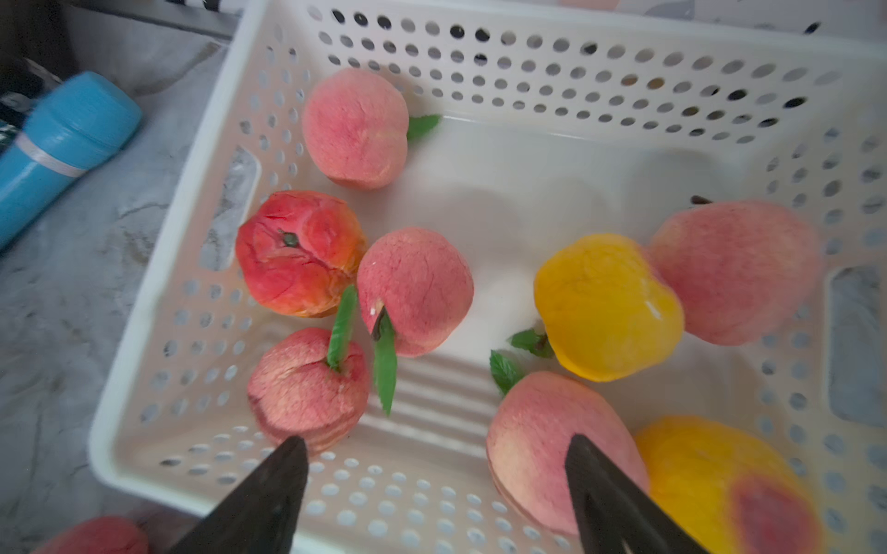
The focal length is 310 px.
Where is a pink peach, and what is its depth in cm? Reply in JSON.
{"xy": [306, 400], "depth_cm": 15.8}
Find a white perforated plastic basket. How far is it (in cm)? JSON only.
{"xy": [611, 114], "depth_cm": 20.4}
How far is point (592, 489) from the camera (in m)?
0.081
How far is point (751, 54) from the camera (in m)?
0.154
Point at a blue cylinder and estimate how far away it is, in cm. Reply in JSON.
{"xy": [81, 123], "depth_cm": 22.5}
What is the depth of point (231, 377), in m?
0.197
